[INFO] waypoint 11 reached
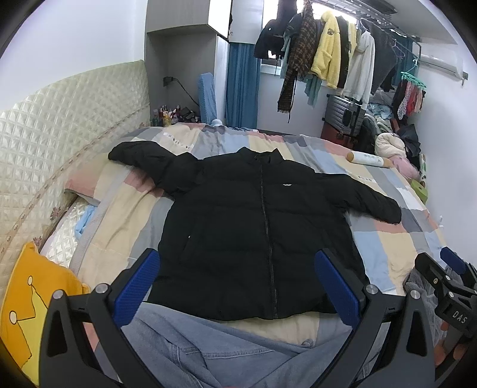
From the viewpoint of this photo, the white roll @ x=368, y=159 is 0.924 metres away.
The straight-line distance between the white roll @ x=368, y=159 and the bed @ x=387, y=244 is 0.657 metres.
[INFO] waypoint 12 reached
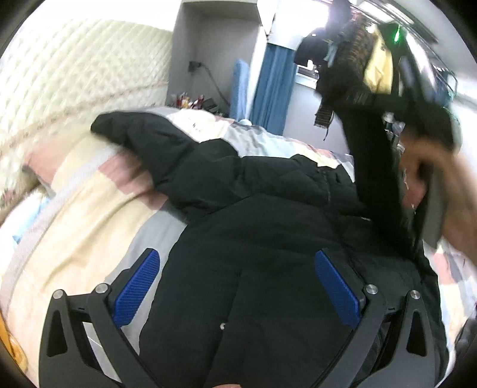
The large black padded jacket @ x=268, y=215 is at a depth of 0.313 metres.
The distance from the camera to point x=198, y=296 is 0.175 metres.
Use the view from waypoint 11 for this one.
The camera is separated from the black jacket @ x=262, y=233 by 0.478 metres.
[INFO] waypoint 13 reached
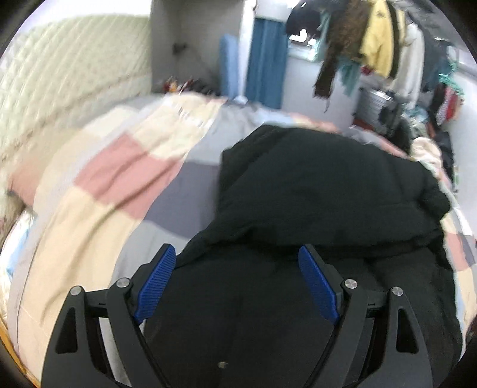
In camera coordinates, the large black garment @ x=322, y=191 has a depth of 0.194 metres.
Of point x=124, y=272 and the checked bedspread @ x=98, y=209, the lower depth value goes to point x=124, y=272.
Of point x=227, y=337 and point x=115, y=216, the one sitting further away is point x=115, y=216.
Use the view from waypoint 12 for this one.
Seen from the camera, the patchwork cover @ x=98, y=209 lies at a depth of 0.251 metres.
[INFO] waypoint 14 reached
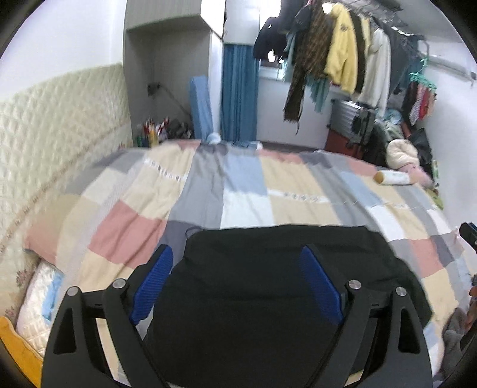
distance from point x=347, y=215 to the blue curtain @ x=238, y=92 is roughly 1.727 metres
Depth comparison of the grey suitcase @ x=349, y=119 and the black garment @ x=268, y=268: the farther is the grey suitcase.
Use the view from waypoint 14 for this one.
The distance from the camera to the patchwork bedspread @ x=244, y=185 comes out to 0.652 metres.
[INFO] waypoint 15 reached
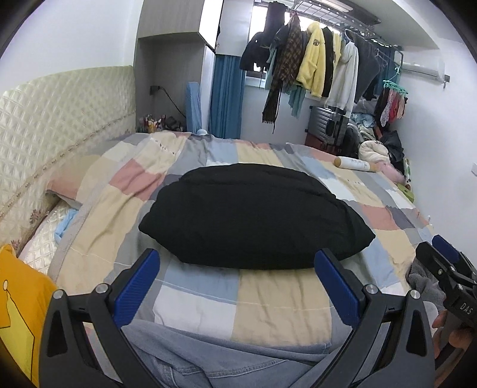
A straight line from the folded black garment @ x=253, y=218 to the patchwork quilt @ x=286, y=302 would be 0.204 metres long.
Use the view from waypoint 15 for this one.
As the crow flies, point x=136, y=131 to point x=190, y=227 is 1.189 metres.
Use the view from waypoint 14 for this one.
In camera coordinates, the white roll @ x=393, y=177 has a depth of 0.714 metres.
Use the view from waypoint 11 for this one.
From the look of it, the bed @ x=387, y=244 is 0.496 metres from the camera.
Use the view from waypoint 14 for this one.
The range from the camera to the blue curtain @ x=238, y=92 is 1.757 metres.
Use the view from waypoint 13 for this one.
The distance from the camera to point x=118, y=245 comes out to 0.222 metres.
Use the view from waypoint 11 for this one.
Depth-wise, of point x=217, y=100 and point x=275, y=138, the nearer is point x=275, y=138.
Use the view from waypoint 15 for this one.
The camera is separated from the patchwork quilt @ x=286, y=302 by 0.346 metres.
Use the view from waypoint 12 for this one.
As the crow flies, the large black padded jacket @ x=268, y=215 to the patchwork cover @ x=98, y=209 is 0.300 metres.
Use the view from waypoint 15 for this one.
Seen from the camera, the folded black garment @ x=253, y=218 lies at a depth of 0.377 metres.
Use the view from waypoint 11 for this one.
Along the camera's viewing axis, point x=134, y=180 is 0.611 metres out.
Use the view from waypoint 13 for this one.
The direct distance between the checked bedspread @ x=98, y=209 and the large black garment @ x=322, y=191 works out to 0.330 metres.
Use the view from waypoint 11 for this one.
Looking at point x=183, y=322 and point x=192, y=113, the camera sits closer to point x=183, y=322.
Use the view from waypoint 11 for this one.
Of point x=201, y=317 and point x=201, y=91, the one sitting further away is point x=201, y=91.
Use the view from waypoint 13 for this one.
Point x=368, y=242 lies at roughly 0.178 metres from the camera.
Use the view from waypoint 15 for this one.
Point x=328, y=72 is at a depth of 1.072 metres.
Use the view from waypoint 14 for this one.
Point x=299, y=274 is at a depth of 0.247 metres.
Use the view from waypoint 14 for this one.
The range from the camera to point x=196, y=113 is 0.899 metres.
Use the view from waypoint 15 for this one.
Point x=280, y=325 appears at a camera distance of 0.300 metres.
